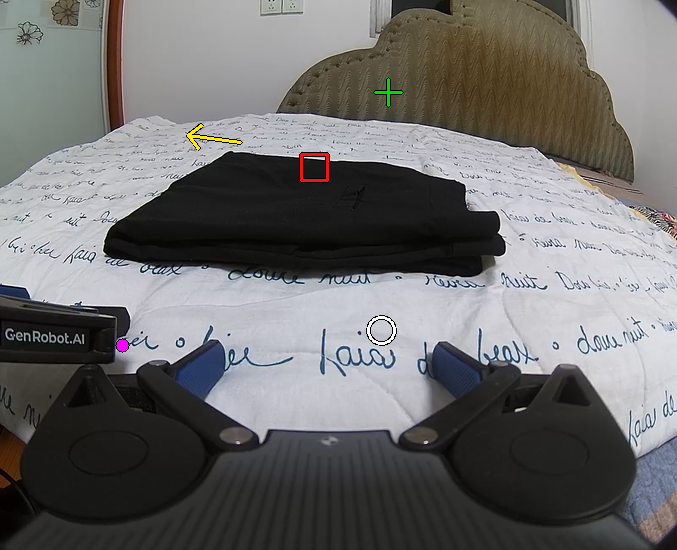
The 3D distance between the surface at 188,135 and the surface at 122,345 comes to 68.4 centimetres.
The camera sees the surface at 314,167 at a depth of 31.6 centimetres.
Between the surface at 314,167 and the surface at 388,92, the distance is 102.8 centimetres.
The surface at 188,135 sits 66.9 centimetres from the camera.
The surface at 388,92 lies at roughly 111.0 centimetres from the camera.
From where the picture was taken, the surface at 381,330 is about 15.6 centimetres away.
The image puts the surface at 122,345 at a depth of 14.0 centimetres.
